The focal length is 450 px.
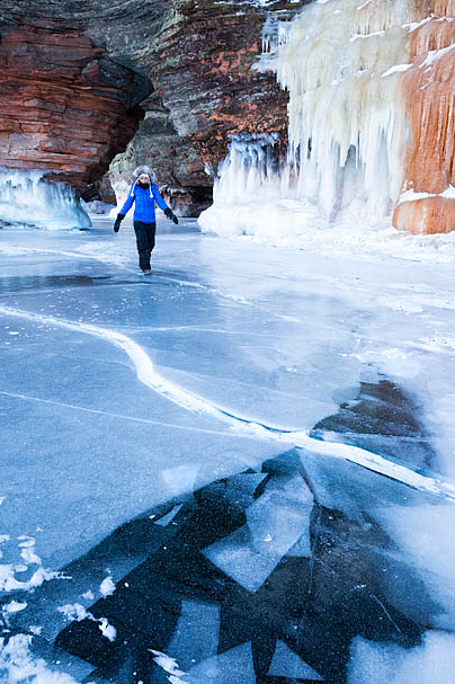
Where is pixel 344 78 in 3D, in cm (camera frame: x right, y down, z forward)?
(256, -576, 987)

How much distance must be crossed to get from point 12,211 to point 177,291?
41.8ft

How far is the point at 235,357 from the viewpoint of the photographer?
8.67 ft

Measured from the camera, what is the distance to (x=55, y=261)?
721 cm

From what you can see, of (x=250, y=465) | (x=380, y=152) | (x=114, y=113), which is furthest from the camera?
(x=114, y=113)

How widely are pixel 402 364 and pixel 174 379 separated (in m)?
1.27

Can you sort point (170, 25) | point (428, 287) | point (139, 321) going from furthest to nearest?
point (170, 25) → point (428, 287) → point (139, 321)

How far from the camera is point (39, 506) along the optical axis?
131 cm

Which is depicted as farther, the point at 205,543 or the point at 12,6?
the point at 12,6

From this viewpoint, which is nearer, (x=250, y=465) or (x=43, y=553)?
(x=43, y=553)

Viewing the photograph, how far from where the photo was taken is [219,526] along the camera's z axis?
1.24 m

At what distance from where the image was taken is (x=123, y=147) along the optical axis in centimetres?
1644

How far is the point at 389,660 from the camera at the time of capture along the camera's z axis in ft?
2.86

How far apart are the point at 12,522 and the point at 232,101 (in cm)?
1285

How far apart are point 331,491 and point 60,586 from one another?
2.59 ft

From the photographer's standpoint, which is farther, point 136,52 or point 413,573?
point 136,52

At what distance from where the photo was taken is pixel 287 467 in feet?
4.98

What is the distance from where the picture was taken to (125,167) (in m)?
24.1

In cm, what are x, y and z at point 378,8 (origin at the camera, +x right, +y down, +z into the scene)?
(309, -679, 917)

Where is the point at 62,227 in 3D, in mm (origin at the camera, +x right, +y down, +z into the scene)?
(-5539, -3868, 15553)

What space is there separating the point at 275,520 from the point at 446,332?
2391mm

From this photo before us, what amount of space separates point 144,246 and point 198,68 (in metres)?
8.57

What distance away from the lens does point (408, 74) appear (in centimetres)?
869
